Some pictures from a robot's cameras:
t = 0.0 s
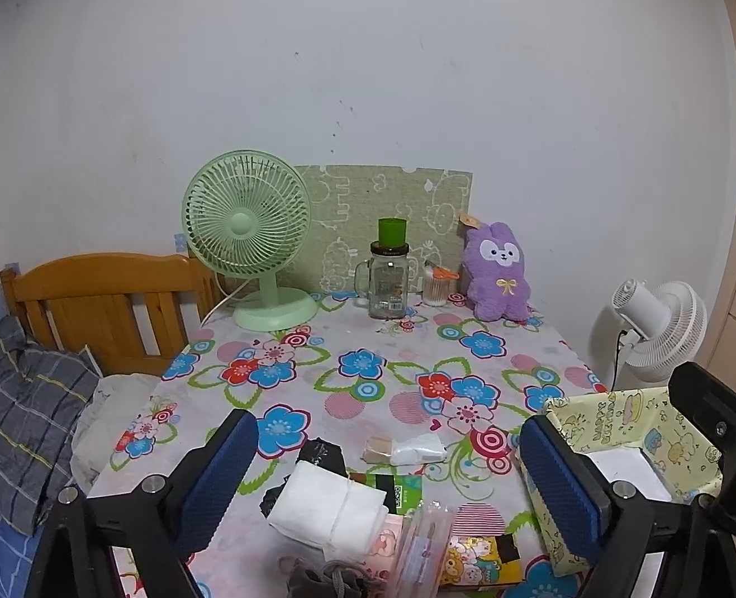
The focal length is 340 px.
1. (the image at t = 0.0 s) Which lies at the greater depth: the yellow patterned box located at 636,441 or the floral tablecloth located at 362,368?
The floral tablecloth
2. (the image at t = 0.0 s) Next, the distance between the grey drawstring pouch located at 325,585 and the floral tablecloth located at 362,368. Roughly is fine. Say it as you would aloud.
Fourteen inches
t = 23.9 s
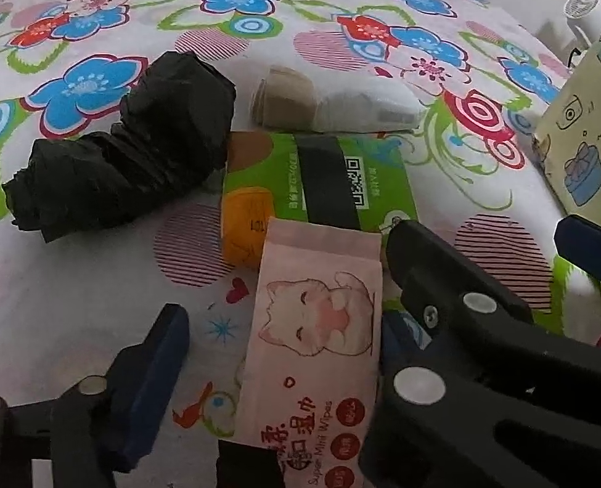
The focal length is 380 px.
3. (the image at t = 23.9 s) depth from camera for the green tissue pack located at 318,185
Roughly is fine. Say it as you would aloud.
Five inches
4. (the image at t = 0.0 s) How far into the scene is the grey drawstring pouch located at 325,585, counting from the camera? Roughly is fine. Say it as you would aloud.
Seven inches
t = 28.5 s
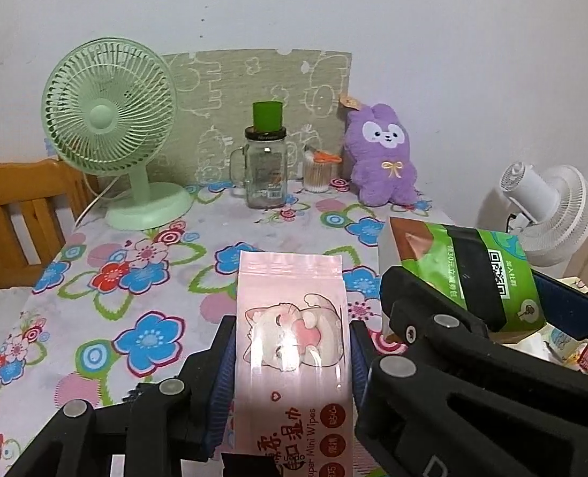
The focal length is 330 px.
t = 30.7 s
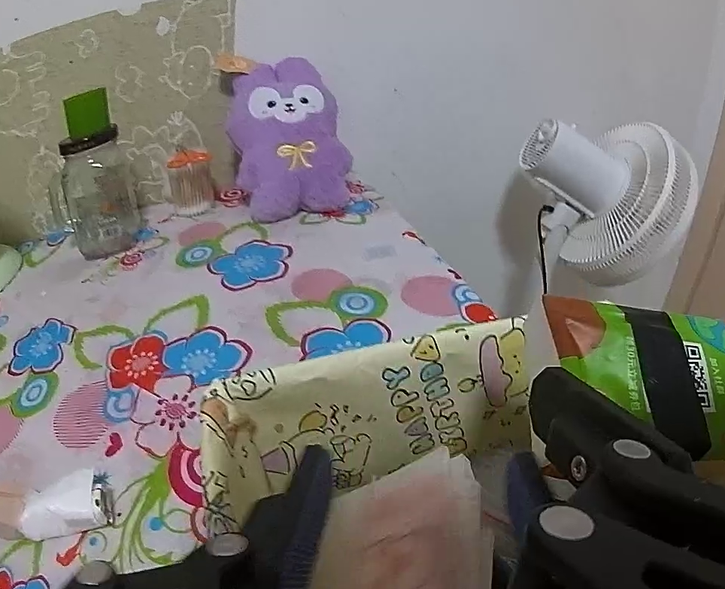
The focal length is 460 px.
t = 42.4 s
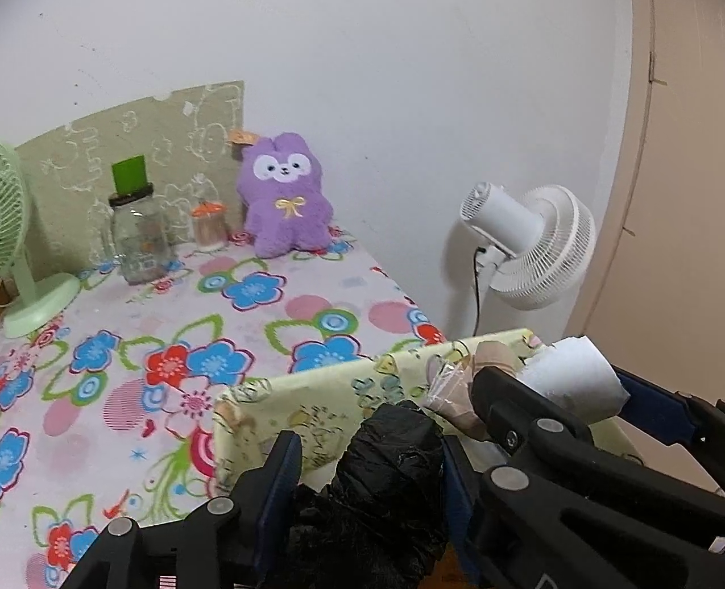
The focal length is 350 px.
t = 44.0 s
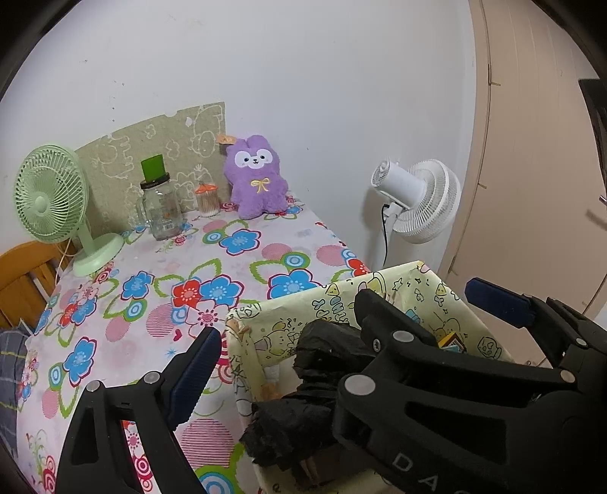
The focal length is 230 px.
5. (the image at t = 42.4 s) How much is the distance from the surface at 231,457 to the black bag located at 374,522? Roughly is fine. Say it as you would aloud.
Three inches
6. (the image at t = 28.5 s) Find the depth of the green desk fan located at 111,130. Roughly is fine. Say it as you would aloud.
Fifteen inches
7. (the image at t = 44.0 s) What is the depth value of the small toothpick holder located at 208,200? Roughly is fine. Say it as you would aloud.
Twenty inches
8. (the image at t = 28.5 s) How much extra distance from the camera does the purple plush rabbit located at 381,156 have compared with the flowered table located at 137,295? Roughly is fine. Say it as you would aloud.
Eight inches
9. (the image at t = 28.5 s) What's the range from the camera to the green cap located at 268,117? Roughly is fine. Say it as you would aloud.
Twenty-one inches
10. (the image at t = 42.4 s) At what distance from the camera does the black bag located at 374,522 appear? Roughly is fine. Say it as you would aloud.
Three inches
